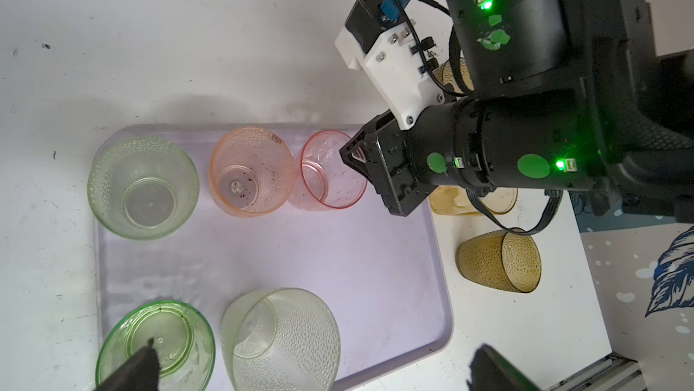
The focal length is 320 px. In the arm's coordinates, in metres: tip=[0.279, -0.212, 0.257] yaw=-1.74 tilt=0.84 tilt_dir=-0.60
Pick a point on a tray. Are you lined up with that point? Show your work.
Tray: pixel (358, 255)
Spot straight below the gripper: (202, 305)
Gap right in the image ≈ 0.176 m
Gap up in the image ≈ 0.047 m
Image right, in the arm's axes = (cos(yaw), sin(yaw)) = (cos(-1.74), sin(-1.74)) = (-0.168, -0.986)
Image up, in the arm's axes = (-sin(yaw), cos(yaw)) = (0.986, -0.168)
Move = gap right × image right + gap up × image up = 0.176 × (-0.168, -0.986) + 0.047 × (0.986, -0.168) = (0.017, -0.181) m
Goal = tip + move = (0.279, -0.212) + (0.017, -0.181) = (0.296, -0.393) m
Length of the move = √(0.017² + (-0.181)²) = 0.182 m
Lined up (within 0.02 m)? 0.182 ≥ 0.02, so no
